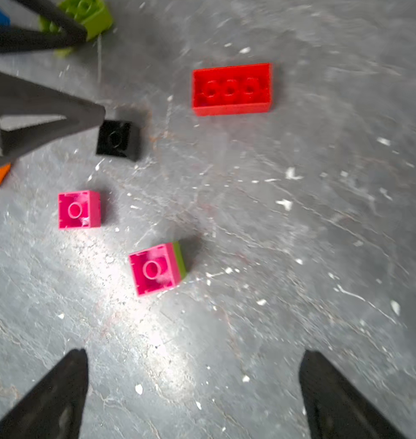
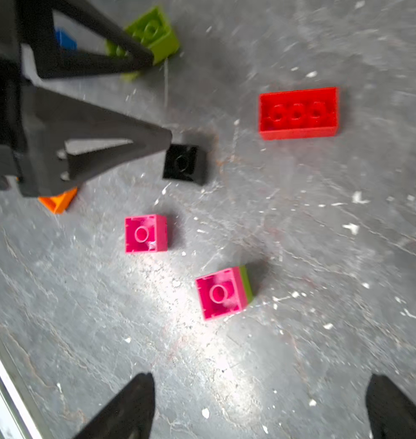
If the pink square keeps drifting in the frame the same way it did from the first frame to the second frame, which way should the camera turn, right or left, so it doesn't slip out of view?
Right.
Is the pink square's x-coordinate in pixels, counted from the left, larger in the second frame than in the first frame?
Yes.
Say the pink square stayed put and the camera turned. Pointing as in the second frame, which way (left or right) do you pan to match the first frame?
Right.
